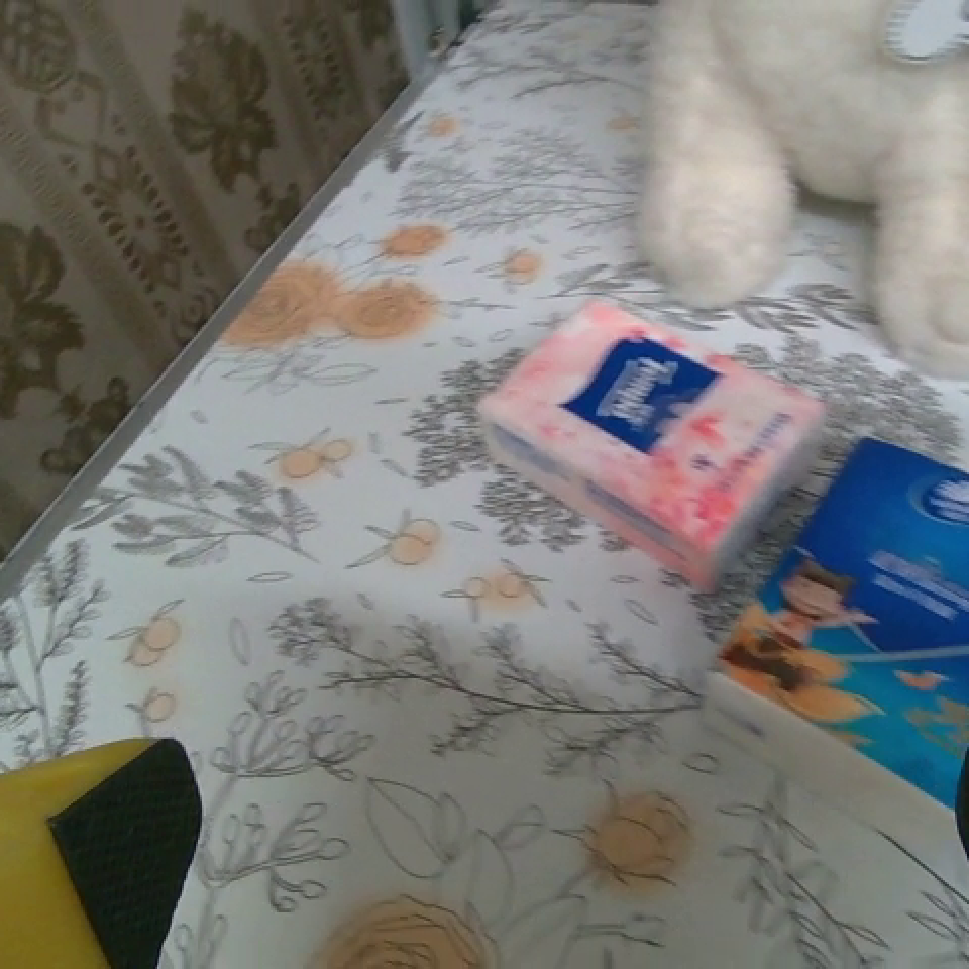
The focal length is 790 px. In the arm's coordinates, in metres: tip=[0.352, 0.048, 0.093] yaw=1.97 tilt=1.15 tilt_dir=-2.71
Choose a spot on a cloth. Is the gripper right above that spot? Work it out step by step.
Cloth: pixel (554, 848)
Where the gripper would land: (600, 914)
Offset right in the picture ≈ -0.010 m
Offset up in the picture ≈ 0.012 m
Picture right, in the arm's axes = (cos(yaw), sin(yaw)) = (cos(1.97), sin(1.97)) = (-0.389, 0.921)
Picture up, in the arm's axes = (-sin(yaw), cos(yaw)) = (-0.921, -0.389)
Move = offset right × picture right + offset up × picture up = -0.010 × (-0.389, 0.921) + 0.012 × (-0.921, -0.389) = (-0.007, -0.014) m
New position = tip + move = (0.352, 0.048) + (-0.007, -0.014) = (0.345, 0.034) m
Distance to move = √((-0.007)² + (-0.014)²) = 0.016 m
Lined up (within 0.02 m)? 0.016 < 0.02, so yes
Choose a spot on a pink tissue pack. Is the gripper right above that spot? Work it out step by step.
Pink tissue pack: pixel (651, 435)
Where the gripper would land: (600, 914)
Offset right in the picture ≈ 0.016 m
Offset up in the picture ≈ 0.097 m
Picture right, in the arm's axes = (cos(yaw), sin(yaw)) = (cos(1.97), sin(1.97)) = (-0.389, 0.921)
Picture up, in the arm's axes = (-sin(yaw), cos(yaw)) = (-0.921, -0.389)
Move = offset right × picture right + offset up × picture up = 0.016 × (-0.389, 0.921) + 0.097 × (-0.921, -0.389) = (-0.096, -0.023) m
New position = tip + move = (0.352, 0.048) + (-0.096, -0.023) = (0.256, 0.025) m
Distance to move = √((-0.096)² + (-0.023)²) = 0.099 m
Lined up (within 0.02 m)? 0.099 ≥ 0.02, so no
